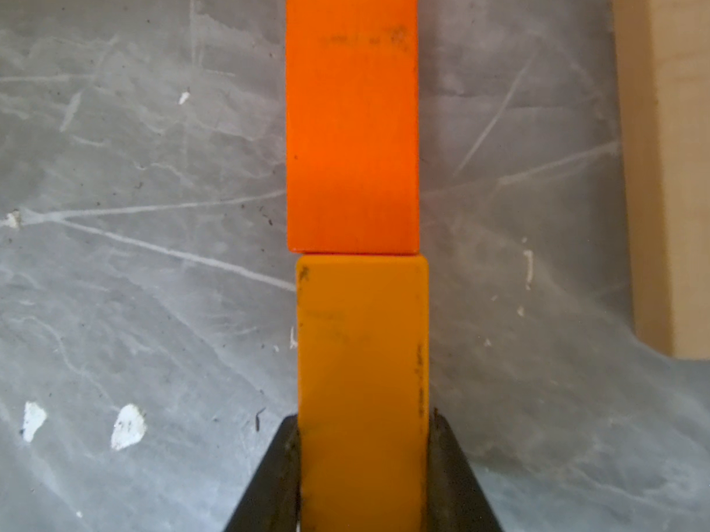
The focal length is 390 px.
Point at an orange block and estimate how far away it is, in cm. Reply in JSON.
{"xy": [362, 295], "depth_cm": 8.0}
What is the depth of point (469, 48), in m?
0.094
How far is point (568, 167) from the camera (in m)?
0.092
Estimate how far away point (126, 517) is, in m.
0.108
